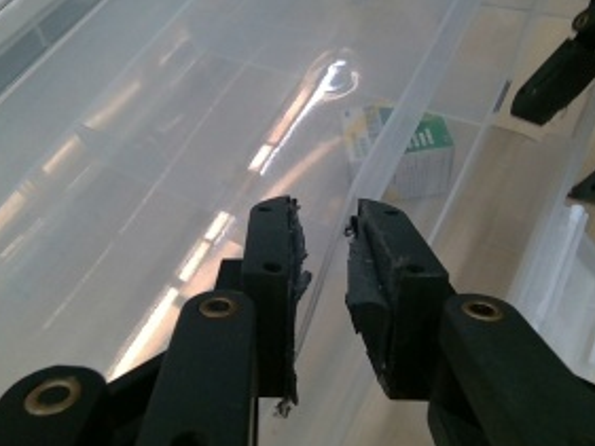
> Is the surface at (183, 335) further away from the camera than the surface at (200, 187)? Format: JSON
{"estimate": false}
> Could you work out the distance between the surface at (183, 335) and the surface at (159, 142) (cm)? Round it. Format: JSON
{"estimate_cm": 30}
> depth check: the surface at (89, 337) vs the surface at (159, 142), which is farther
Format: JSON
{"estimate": "surface at (159, 142)"}
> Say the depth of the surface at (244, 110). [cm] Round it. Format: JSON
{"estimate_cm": 35}
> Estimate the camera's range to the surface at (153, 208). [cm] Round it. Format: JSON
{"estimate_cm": 32}
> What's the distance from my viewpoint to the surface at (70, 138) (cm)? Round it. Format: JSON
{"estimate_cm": 36}
